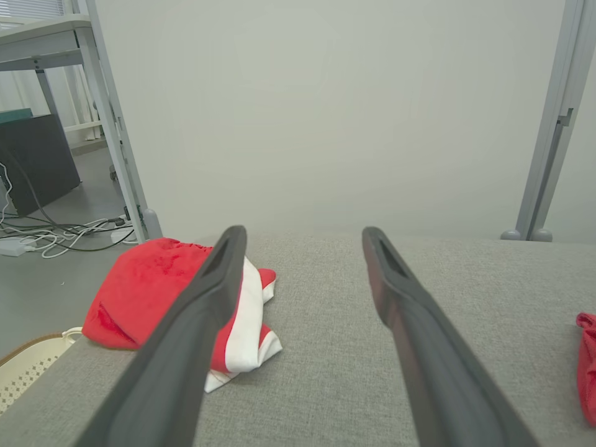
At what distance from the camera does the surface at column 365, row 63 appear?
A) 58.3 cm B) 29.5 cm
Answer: A
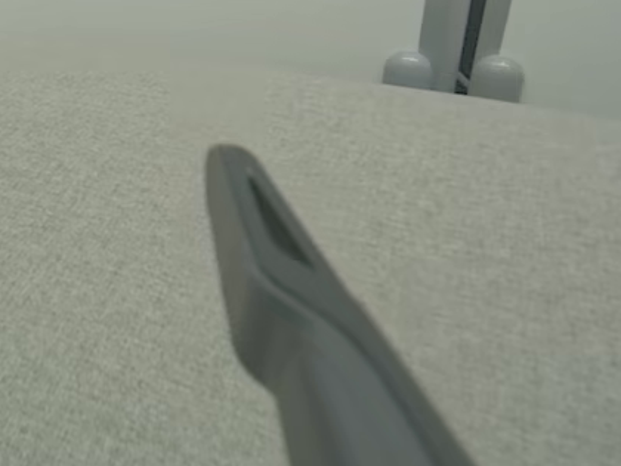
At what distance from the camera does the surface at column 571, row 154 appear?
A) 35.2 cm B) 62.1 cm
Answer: A
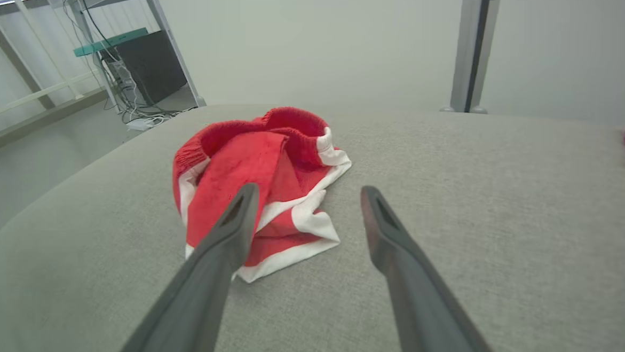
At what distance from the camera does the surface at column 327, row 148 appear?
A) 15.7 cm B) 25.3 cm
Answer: B
